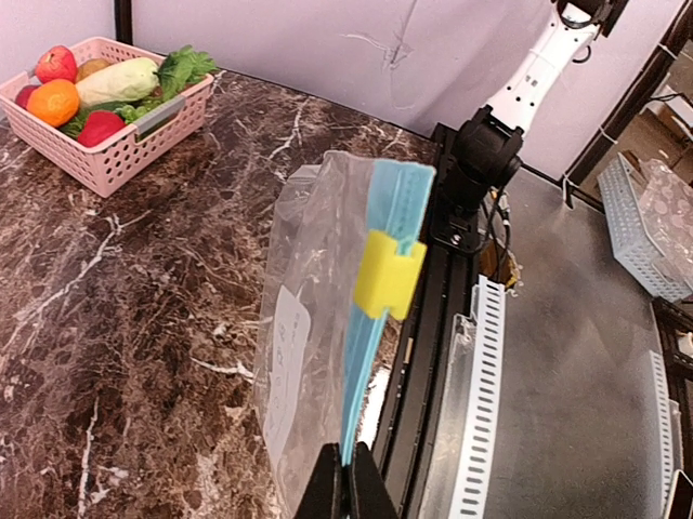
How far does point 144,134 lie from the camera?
0.38m

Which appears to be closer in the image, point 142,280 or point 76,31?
point 142,280

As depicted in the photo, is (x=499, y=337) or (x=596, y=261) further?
(x=596, y=261)

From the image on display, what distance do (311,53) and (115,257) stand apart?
50.7cm

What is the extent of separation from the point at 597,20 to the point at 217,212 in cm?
52.2

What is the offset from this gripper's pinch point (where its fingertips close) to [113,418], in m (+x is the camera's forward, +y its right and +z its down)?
(0.166, -0.194, 0.081)

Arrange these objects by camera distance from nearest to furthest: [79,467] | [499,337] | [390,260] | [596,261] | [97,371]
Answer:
[390,260] < [79,467] < [97,371] < [499,337] < [596,261]

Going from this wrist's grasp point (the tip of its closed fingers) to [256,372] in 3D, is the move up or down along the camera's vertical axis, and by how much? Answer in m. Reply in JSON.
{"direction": "down", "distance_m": 0.046}

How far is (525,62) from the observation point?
1.198 feet

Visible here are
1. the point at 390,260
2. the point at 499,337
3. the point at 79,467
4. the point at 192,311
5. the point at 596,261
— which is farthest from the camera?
the point at 596,261

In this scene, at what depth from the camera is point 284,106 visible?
22.47 inches

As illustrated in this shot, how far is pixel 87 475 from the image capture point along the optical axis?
22.3 centimetres

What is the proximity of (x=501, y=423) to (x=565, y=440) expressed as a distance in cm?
10.0

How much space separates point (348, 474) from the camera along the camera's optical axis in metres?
0.08

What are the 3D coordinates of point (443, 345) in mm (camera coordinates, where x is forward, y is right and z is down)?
(379, 113, 90)

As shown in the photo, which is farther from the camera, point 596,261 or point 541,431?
point 596,261

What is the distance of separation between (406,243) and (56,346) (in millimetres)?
359

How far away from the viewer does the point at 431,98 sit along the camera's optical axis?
0.63 m

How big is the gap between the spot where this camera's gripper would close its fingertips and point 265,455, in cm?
22.4

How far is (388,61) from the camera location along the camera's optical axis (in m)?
0.60

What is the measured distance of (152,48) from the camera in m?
0.67

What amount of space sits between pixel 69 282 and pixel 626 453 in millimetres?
701

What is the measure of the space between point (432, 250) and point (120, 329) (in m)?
0.36

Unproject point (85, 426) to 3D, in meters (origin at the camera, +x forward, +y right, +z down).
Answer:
(0.246, -0.217, 0.142)

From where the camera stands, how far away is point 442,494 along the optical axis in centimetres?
28.5

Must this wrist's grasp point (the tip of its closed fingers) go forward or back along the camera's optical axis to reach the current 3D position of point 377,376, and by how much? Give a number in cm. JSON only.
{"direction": "forward", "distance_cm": 25.2}

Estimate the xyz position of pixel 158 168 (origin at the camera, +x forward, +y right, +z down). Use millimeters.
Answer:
(431, -230, -119)
